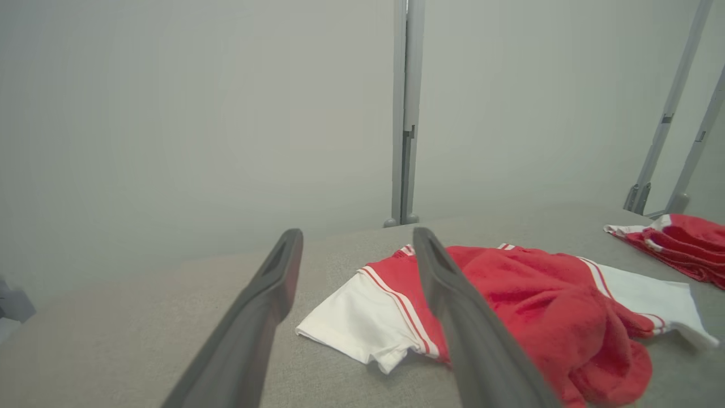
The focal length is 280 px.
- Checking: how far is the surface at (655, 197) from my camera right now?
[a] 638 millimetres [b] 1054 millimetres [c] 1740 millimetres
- b
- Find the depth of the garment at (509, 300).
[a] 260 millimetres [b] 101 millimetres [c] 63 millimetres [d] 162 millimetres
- a
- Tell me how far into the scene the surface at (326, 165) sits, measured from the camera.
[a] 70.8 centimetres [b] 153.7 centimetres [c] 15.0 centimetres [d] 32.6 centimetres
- a
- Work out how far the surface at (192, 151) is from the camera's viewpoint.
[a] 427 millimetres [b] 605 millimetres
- b
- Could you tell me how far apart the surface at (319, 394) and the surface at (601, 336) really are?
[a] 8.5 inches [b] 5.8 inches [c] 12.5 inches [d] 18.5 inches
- a
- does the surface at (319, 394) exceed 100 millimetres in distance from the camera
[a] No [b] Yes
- b
